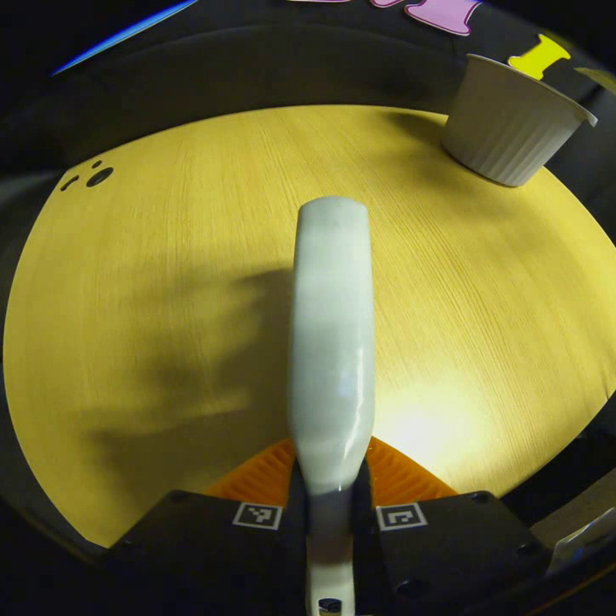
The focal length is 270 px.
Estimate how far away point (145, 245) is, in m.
0.23
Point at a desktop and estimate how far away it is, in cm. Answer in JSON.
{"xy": [489, 282], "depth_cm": 25.2}
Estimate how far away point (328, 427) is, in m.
0.10
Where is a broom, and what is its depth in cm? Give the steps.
Location: (332, 334)
Opposite edges: (288, 406), (374, 406)
Apparent size = 374 - 288 = 86 px
Actual size ≈ 3.4 cm
Distance = focal length × actual size / apparent size = 270 × 3.4 / 86 = 10.7 cm
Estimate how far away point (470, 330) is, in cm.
22.9
